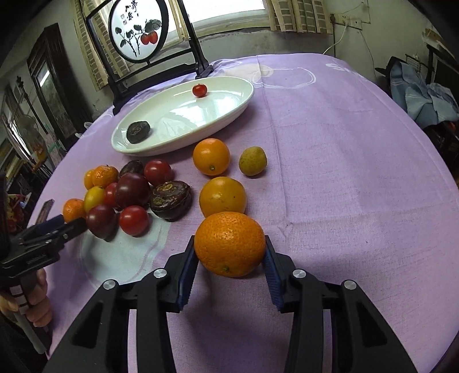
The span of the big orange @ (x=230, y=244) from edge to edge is 4.2 centimetres.
